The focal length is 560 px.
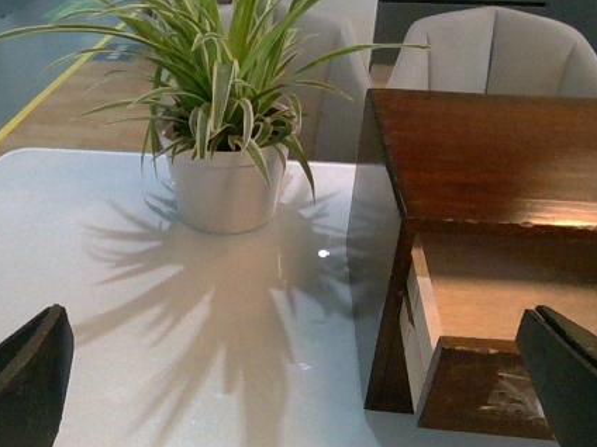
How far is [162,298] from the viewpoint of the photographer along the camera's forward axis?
62.8 centimetres

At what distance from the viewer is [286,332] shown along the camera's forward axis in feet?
1.956

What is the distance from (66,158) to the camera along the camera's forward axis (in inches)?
35.90

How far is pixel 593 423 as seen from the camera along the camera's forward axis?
89mm

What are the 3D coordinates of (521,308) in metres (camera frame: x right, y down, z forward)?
(0.172, 0.066, 0.457)

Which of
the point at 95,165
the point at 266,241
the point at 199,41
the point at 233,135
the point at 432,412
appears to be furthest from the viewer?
the point at 95,165

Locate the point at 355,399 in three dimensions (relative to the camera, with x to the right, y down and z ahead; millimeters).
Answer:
(51, 161, 525)

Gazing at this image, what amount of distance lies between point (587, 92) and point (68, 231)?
986mm

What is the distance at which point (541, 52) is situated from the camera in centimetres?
118.2

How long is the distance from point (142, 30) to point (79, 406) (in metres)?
0.411

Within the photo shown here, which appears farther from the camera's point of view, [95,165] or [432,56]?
[432,56]

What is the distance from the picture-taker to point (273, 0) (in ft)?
2.211

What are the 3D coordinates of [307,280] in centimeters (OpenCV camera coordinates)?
(0.9, 6.7, 67.3)

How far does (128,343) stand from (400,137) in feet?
1.104

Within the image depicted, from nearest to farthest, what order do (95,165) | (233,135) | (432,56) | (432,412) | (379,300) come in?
(432,412) < (379,300) < (233,135) < (95,165) < (432,56)

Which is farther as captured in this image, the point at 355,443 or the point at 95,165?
the point at 95,165

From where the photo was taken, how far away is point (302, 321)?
2.010 feet

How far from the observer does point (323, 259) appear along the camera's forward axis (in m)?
0.710

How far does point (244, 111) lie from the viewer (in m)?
0.568

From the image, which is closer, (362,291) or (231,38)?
(362,291)

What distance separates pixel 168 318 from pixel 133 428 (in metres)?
0.144

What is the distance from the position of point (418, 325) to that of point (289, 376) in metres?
0.201

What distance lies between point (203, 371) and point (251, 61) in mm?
352
